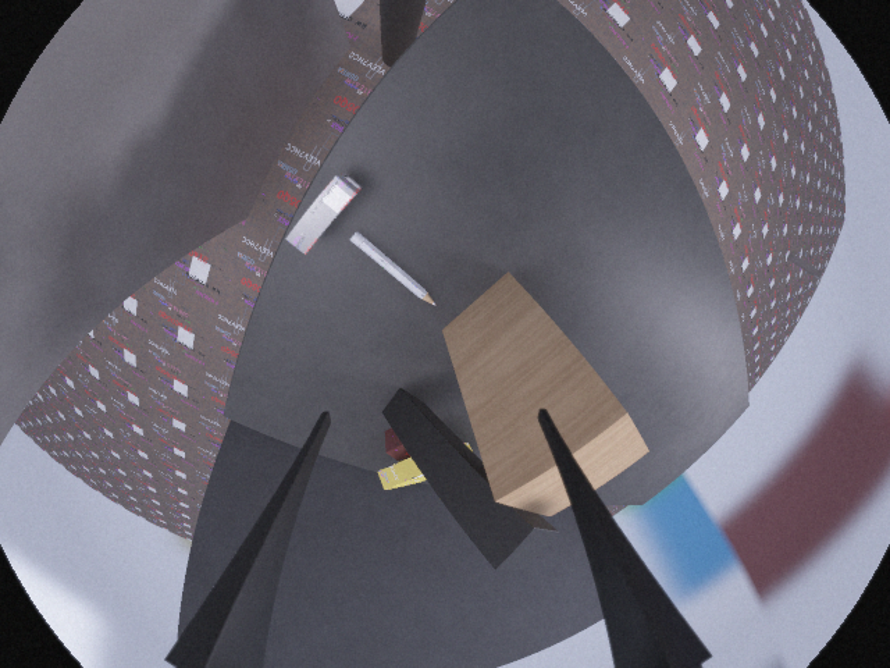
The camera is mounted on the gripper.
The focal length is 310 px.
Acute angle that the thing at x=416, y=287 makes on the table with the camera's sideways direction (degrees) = 47
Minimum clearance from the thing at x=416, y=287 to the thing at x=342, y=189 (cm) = 2.2
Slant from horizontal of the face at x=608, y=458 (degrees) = 0
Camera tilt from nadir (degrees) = 34
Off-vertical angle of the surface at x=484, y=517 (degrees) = 0
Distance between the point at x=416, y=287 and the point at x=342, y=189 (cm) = 12.0
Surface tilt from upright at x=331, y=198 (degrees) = 90
